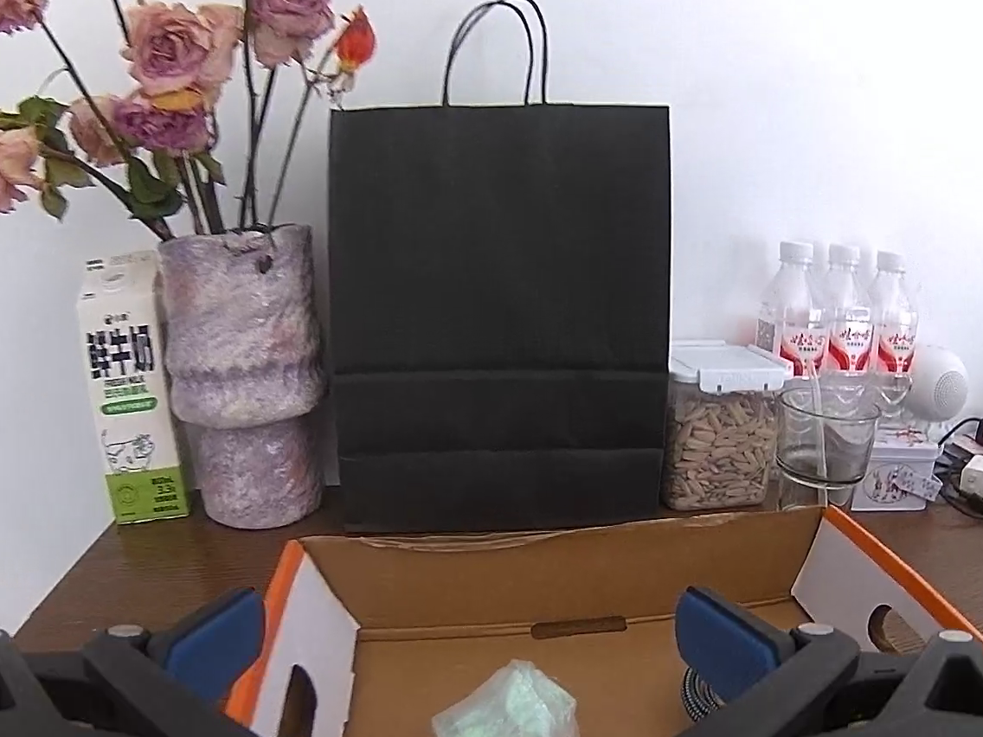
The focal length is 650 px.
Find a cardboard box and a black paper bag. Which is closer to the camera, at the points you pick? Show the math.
Cardboard box: at (392, 628), depth ≈ 37.6 cm
Black paper bag: at (498, 245), depth ≈ 45.7 cm
Compare the depths: 37.6 < 45.7
Closer to the camera: cardboard box
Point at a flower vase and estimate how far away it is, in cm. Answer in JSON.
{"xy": [243, 350], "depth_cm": 45.8}
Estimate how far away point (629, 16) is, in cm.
49.5
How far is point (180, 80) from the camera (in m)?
0.320
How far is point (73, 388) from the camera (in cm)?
58.8
